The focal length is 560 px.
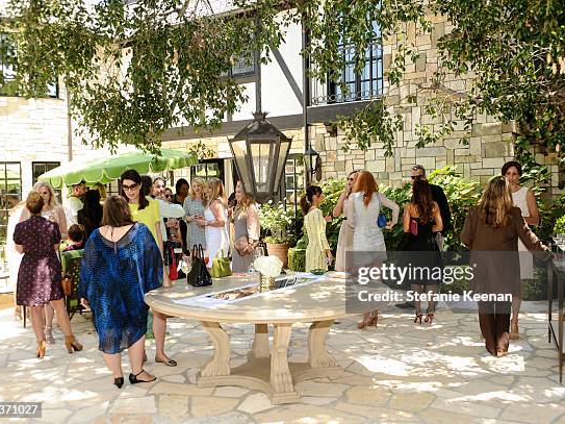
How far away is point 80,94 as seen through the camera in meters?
6.51

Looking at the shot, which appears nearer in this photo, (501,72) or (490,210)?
(490,210)

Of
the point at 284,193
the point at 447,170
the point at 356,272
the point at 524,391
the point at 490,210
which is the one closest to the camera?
the point at 524,391

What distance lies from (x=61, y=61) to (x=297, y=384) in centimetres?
412

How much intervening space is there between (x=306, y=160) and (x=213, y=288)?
731cm

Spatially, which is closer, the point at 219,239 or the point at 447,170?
the point at 219,239

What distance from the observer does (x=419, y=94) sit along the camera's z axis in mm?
9897

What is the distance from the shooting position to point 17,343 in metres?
6.03

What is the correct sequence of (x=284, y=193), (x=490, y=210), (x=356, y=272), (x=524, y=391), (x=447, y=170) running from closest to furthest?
(x=524, y=391), (x=490, y=210), (x=356, y=272), (x=447, y=170), (x=284, y=193)

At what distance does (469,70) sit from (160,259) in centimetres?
669

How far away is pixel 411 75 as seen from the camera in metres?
9.92

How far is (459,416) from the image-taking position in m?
3.85

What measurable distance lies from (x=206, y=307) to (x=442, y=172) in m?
6.34

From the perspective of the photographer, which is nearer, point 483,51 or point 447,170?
point 483,51

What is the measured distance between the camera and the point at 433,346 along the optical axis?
5.61m

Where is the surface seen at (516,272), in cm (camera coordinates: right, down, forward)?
(221, 57, 524)

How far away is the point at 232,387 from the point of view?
4.54 meters

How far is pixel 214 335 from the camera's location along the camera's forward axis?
4545mm

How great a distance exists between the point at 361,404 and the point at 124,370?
86.1 inches

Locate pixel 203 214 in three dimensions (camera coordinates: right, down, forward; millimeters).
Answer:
(-1031, 27, 7269)

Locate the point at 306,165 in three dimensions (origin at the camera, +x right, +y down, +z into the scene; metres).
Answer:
(0.50, -0.98, 11.67)

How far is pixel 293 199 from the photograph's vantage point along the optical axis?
12334mm

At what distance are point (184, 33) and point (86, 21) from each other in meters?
1.07
